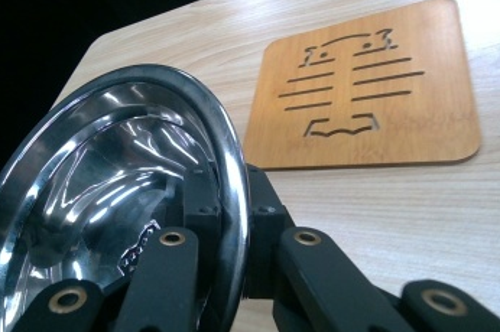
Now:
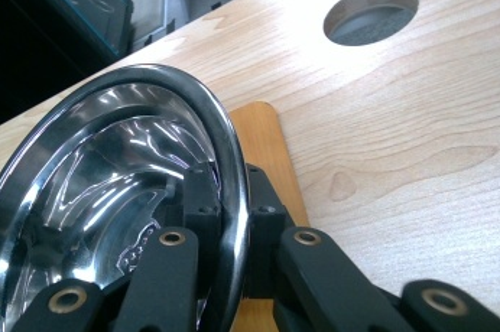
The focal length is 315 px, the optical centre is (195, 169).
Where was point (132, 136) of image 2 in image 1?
moved
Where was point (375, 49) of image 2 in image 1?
out of view
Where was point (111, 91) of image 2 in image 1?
moved
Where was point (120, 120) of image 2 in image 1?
moved
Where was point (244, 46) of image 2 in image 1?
out of view
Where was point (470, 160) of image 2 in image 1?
out of view
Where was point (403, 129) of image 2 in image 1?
out of view
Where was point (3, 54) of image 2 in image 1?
out of view
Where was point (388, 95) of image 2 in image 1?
out of view
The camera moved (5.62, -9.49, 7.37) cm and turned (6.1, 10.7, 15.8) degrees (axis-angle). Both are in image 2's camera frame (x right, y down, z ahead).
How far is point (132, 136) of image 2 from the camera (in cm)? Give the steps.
In image 1: it moved, so can't triangulate
Estimated depth ≈ 14.9 cm
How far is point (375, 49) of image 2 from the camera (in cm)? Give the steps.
In image 1: out of view, so can't triangulate
Estimated depth ≈ 17.3 cm
